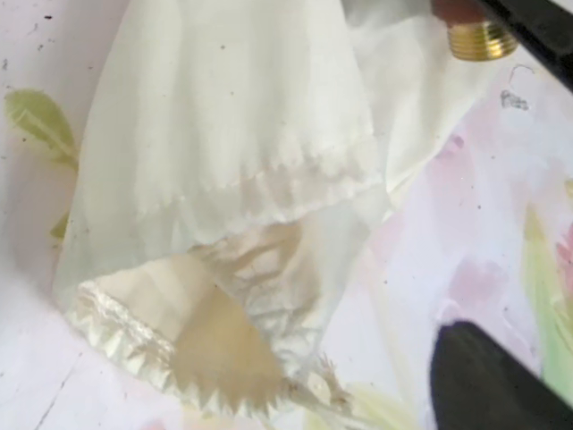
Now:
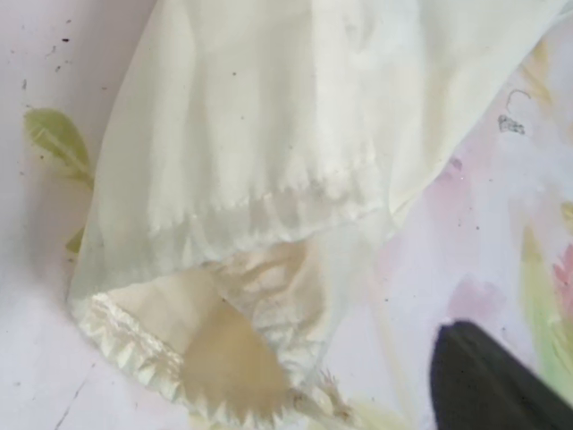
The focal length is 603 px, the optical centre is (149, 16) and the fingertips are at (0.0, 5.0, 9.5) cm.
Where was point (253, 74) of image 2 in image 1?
[242, 47]
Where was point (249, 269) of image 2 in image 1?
[242, 253]
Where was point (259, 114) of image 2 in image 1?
[249, 89]
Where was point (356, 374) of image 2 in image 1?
[354, 358]
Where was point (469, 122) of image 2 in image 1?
[470, 98]
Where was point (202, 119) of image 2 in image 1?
[190, 95]
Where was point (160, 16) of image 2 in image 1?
out of view
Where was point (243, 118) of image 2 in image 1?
[233, 93]
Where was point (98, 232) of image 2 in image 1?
[84, 217]
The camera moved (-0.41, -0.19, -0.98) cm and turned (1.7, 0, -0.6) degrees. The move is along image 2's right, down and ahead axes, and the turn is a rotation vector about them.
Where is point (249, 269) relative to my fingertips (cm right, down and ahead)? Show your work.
Match in image 1: (242, 253)
Lens distortion: small
With the camera's turn undone = (242, 253) rotated by (-1.7, 0, 0.6) degrees = (241, 275)
Parallax in x = 241 - 249 = -8 px, too small to triangulate
Estimated depth ~ 16.9 cm
Right of the camera ~ 2.8 cm
Down from the camera ~ 6.6 cm
From the fingertips = (right, down, depth) - fingertips = (2.8, 6.6, 16.9) - (0.0, 5.0, 9.5) = (2.8, 1.6, 7.4) cm
Between the fingers? no
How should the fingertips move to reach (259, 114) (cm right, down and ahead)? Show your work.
Match in image 1: (249, 89)
Lens distortion: small
With the camera's turn undone = (249, 89) rotated by (-1.7, 0, 0.6) degrees = (249, 108)
Parallax in x = 249 - 259 = -10 px
Pixels from centre = 249 - 149 = 100 px
Depth = (focal length * move right - pixels from centre * move ahead) / parallax = (603 * (-0.41) - 100 * (-0.98)) / (-10) = (-247.23 - (-98)) / (-10) = -149.23 / (-10) = 14.9 cm
Right of the camera = (x - centre x) * depth / focal length = (259 - 149) * 14.9 / 603 = 2.7 cm
Down from the camera = (y - centre y) * depth / focal length = (114 - 16) * 14.9 / 603 = 2.4 cm
From the fingertips = (right, down, depth) - fingertips = (2.7, 2.4, 14.9) - (0.0, 5.0, 9.5) = (2.7, -2.6, 5.4) cm
Between the fingers? no
